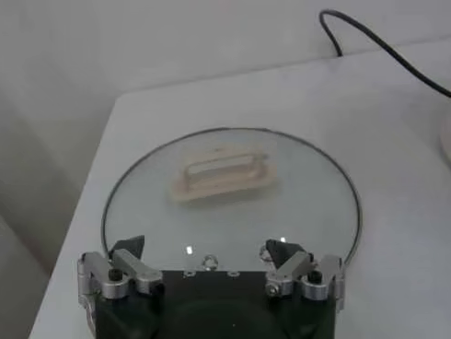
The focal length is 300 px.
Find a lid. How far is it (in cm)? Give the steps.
Location: (230, 189)
Edge pixels: (109, 199), (357, 199)
Apparent size = 357 − 109 = 248 px
True size ≈ 28.2 cm
Depth = focal length × true size / apparent size = 300 × 28.2 / 248 = 34.1 cm
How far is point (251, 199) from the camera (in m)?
0.334
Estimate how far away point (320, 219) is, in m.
0.302
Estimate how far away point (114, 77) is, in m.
0.606
